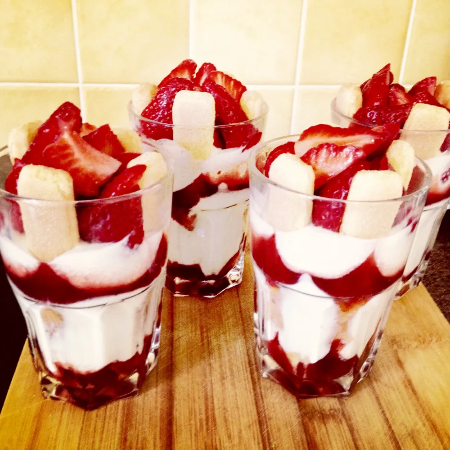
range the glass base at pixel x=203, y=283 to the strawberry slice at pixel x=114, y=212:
14.7 centimetres
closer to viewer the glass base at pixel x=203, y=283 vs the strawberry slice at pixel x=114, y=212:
The strawberry slice
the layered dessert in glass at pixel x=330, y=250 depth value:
33.6 centimetres
